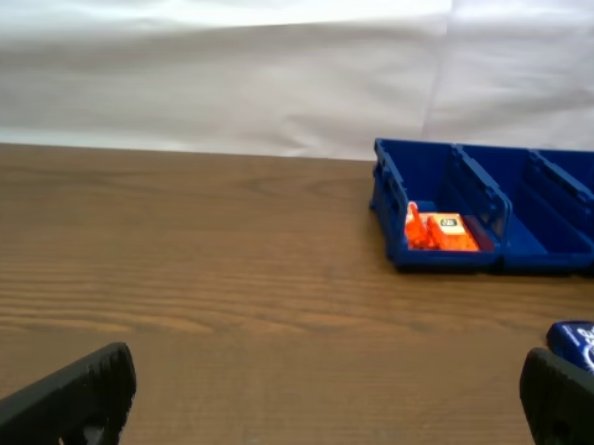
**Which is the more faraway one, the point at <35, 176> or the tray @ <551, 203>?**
point at <35, 176>

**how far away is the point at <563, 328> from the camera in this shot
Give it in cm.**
30.4

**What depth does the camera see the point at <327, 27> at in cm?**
51.6

